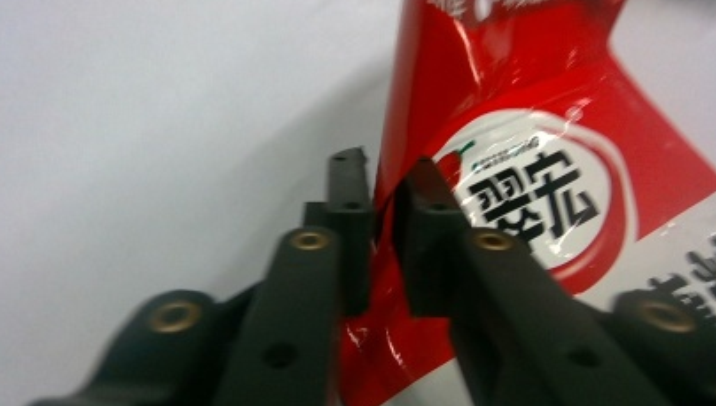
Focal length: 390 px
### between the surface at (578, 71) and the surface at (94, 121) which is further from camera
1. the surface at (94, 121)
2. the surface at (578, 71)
2

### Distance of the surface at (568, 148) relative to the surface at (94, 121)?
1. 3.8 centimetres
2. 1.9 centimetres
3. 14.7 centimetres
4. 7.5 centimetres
3

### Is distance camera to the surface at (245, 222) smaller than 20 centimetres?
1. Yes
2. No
1

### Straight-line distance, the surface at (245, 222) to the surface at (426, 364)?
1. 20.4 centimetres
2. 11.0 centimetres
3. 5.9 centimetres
3

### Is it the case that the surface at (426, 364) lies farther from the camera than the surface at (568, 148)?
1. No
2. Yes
1

